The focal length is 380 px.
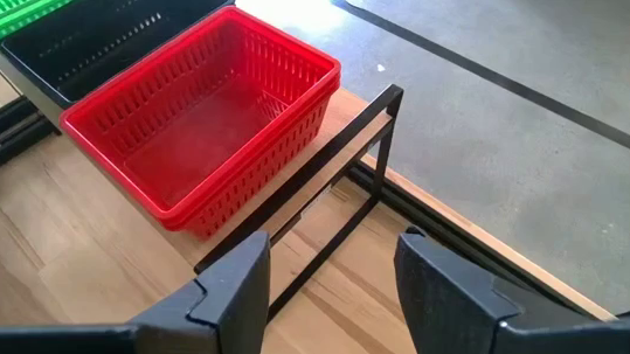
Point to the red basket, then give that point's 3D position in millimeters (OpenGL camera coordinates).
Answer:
[205,133], at (-89, 35, -304)

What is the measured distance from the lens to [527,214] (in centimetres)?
142.1

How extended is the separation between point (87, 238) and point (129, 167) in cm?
20.1

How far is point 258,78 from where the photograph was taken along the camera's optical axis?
1.053 ft

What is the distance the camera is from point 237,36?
12.03 inches

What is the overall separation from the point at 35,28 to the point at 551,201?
161.4 centimetres

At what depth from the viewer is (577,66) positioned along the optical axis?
1858 millimetres

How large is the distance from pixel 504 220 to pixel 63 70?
56.62 inches

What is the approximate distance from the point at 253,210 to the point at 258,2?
220.1 centimetres

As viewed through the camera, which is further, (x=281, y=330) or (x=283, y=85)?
(x=281, y=330)

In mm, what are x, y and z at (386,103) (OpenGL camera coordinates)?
(54, 56, -292)

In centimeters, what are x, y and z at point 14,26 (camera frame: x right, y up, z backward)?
(-25.0, 12.5, -30.2)

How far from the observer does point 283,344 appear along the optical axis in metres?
0.364

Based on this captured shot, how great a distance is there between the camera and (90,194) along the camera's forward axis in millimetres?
458

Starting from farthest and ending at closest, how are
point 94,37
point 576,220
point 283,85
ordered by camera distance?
point 576,220 → point 94,37 → point 283,85

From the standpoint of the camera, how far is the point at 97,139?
0.845 ft

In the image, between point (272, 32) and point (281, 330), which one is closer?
point (272, 32)

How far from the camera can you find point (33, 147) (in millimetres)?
496
